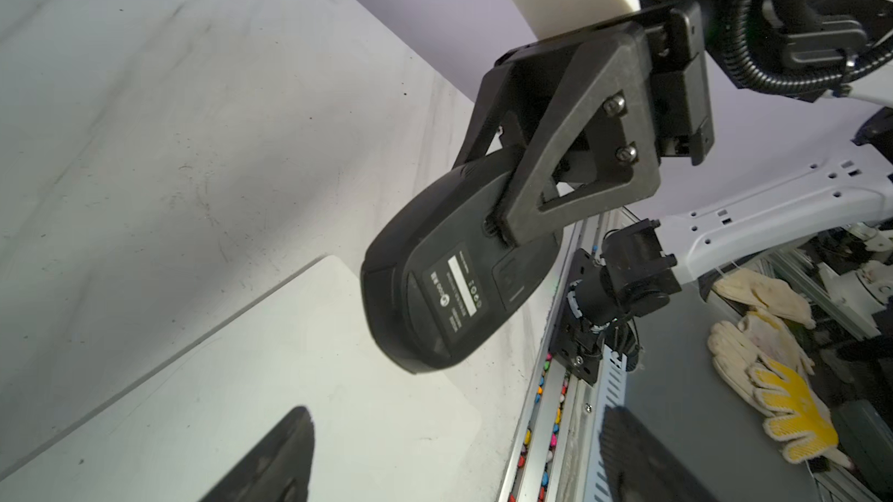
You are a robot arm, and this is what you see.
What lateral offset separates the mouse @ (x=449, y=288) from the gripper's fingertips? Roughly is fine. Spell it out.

five millimetres to the left

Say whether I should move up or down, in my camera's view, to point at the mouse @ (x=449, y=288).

up

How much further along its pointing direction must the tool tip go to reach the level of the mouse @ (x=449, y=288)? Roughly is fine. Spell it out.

thirty-eight millimetres

